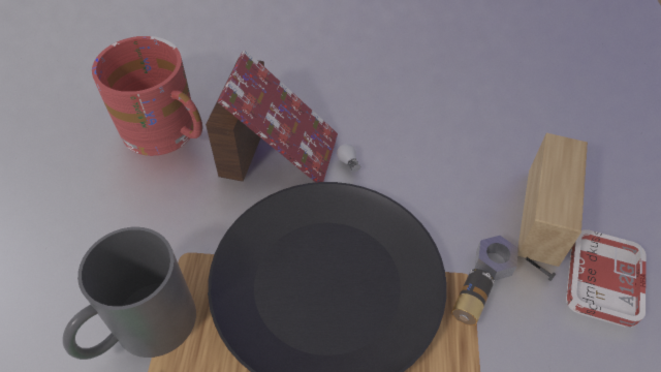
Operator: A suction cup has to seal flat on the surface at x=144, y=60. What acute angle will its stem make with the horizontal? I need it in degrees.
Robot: 1°
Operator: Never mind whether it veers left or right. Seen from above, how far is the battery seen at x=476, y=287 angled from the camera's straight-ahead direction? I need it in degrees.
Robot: 29°
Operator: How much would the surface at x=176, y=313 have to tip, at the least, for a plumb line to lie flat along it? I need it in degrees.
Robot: 0°
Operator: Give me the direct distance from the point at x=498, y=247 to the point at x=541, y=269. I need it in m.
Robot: 0.05 meters
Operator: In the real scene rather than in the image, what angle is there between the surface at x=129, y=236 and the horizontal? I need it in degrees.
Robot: 90°
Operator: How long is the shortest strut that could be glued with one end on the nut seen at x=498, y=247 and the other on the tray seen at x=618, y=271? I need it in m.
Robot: 0.06 meters
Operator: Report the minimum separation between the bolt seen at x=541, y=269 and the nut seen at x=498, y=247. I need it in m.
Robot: 0.01 meters
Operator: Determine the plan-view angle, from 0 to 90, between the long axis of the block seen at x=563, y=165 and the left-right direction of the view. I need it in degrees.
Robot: 72°
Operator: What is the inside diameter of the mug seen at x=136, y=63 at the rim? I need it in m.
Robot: 0.09 meters
